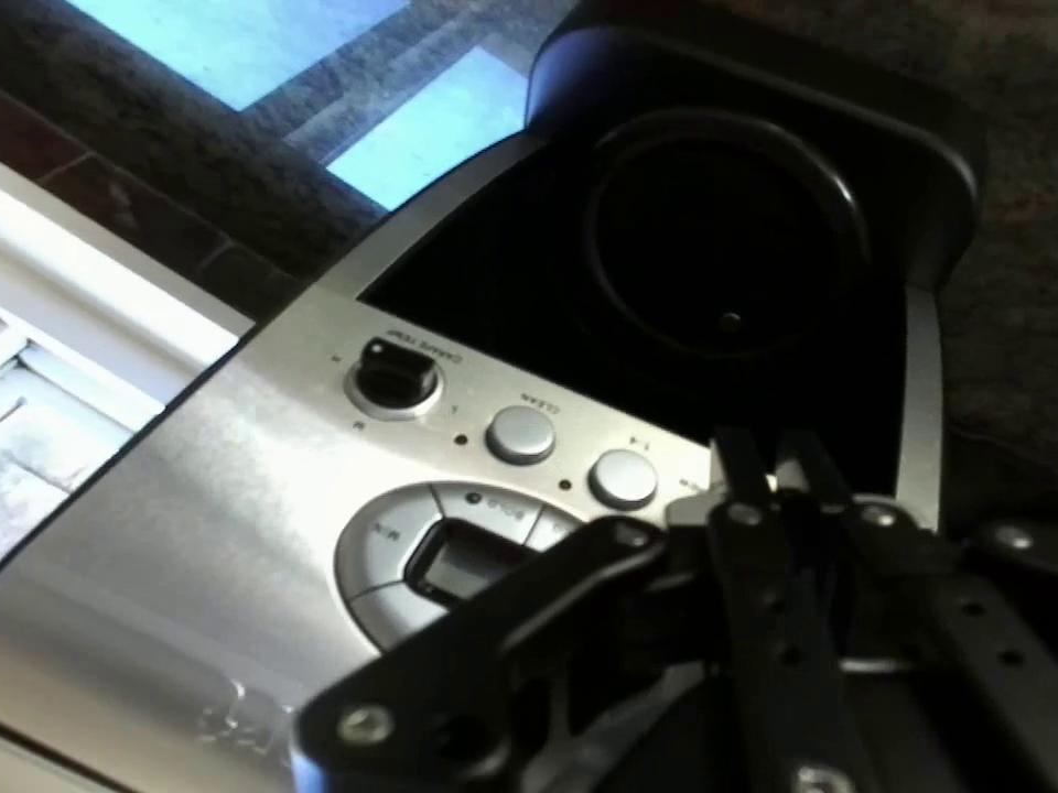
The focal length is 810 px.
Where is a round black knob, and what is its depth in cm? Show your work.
Position in the image: (395, 378)
Edges: (359, 364), (434, 392)
Size in pixels = sqrt((434 - 359)^2 + (392 - 364)^2) = 80 px
Physical size: about 1.6 cm
Depth = focal length * physical size / size in pixels = 810 * 1.6 / 80 = 16.2 cm
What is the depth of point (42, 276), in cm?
51.3
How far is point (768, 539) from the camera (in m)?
0.121
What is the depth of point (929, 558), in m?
0.115
